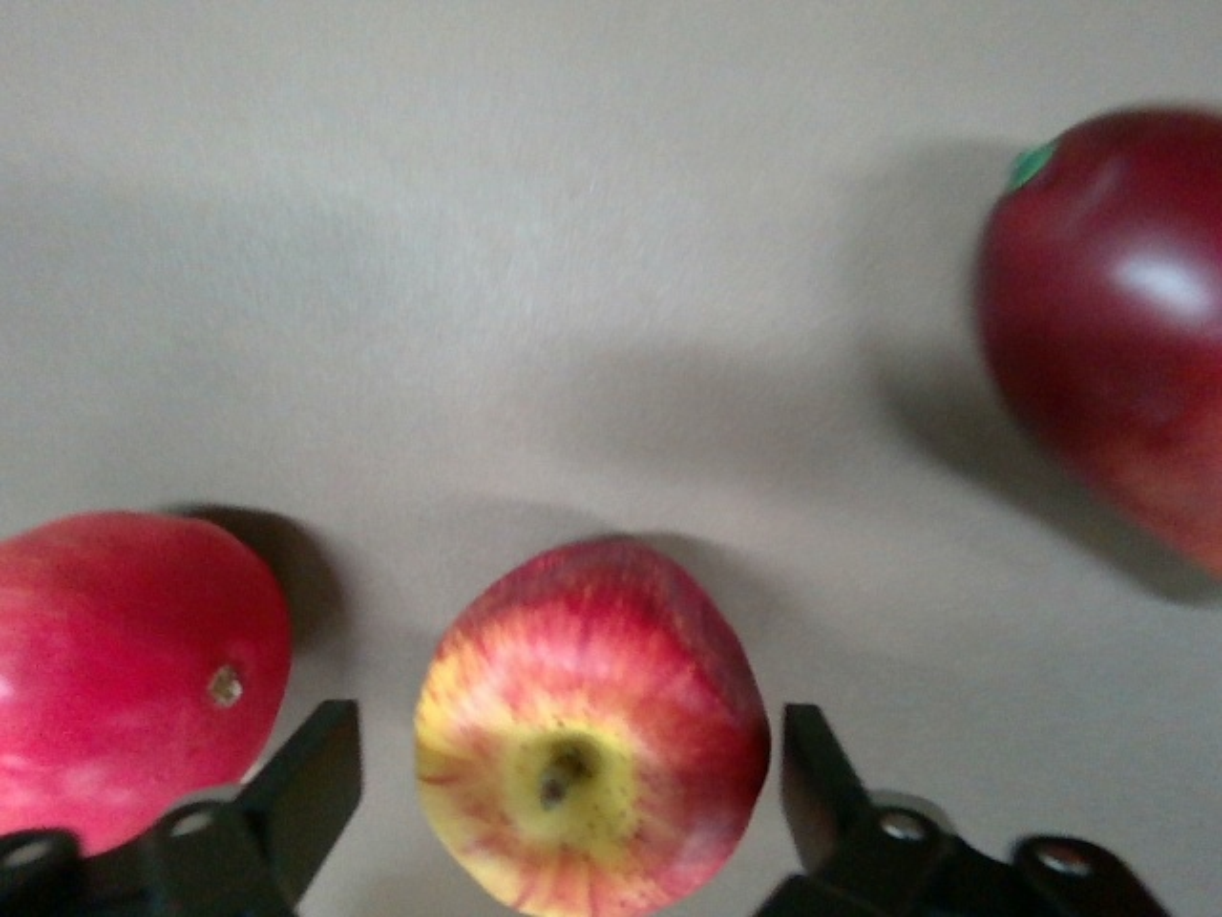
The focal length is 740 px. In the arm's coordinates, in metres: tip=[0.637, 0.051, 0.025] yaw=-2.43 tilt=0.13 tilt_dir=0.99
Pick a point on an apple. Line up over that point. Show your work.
Apple: pixel (594, 747)
Spot straight below the gripper: (570, 746)
Offset right in the image ≈ 0.011 m
Offset up in the image ≈ 0.017 m
Image right, in the arm's axes = (cos(yaw), sin(yaw)) = (cos(-2.43), sin(-2.43)) = (-0.757, -0.653)
Image up, in the arm's axes = (-sin(yaw), cos(yaw)) = (0.653, -0.757)
Move = offset right · image right + offset up · image up = 0.011 · (-0.757, -0.653) + 0.017 · (0.653, -0.757) = (0.003, -0.020) m
Target = tip + move = (0.637, 0.051) + (0.003, -0.020) = (0.640, 0.031) m
Length of the move = √(0.003² + (-0.020)²) = 0.02022 m
Lined up already (within 0.02 m)? 0.02022 ≥ 0.02, so no
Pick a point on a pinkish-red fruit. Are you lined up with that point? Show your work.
Pinkish-red fruit: pixel (125, 669)
Spot straight below the gripper: (570, 746)
Offset right in the image ≈ -0.081 m
Offset up in the image ≈ 0.028 m
Image right, in the arm's axes = (cos(yaw), sin(yaw)) = (cos(-2.43), sin(-2.43)) = (-0.757, -0.653)
Image up, in the arm's axes = (-sin(yaw), cos(yaw)) = (0.653, -0.757)
Move = offset right · image right + offset up · image up = -0.081 · (-0.757, -0.653) + 0.028 · (0.653, -0.757) = (0.080, 0.032) m
Target = tip + move = (0.637, 0.051) + (0.080, 0.032) = (0.717, 0.083) m
Length of the move = √(0.080² + 0.032²) = 0.086 m
Lined up (within 0.02 m)? 0.086 ≥ 0.02, so no
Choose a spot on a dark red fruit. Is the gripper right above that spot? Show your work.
Dark red fruit: pixel (1127, 325)
Spot straight below the gripper: (570, 746)
Offset right in the image ≈ 0.099 m
Offset up in the image ≈ 0.089 m
Image right, in the arm's axes = (cos(yaw), sin(yaw)) = (cos(-2.43), sin(-2.43)) = (-0.757, -0.653)
Image up, in the arm's axes = (-sin(yaw), cos(yaw)) = (0.653, -0.757)
Move = offset right · image right + offset up · image up = 0.099 · (-0.757, -0.653) + 0.089 · (0.653, -0.757) = (-0.017, -0.132) m
Target = tip + move = (0.637, 0.051) + (-0.017, -0.132) = (0.620, -0.081) m
Length of the move = √((-0.017)² + (-0.132)²) = 0.133 m
Lined up (within 0.02 m)? 0.133 ≥ 0.02, so no
